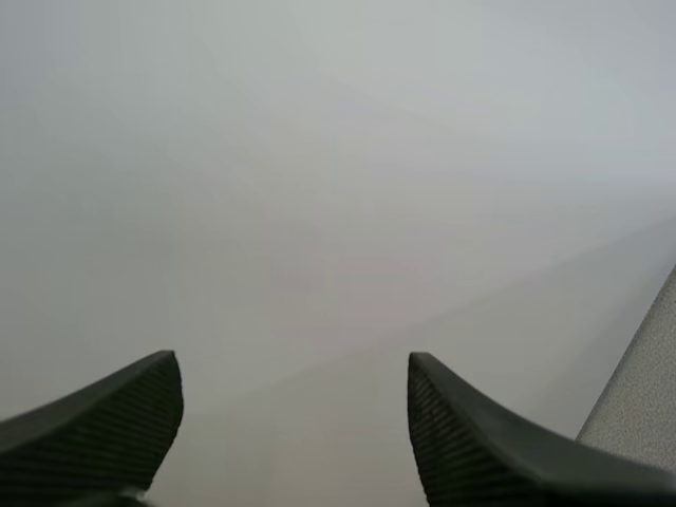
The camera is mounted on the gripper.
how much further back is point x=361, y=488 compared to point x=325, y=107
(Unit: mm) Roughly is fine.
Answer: 137 millimetres
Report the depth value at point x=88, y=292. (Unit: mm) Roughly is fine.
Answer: 341 millimetres
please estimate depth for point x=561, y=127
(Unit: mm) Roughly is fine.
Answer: 337 millimetres
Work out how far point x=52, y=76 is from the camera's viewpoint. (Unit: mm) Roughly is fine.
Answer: 294 millimetres
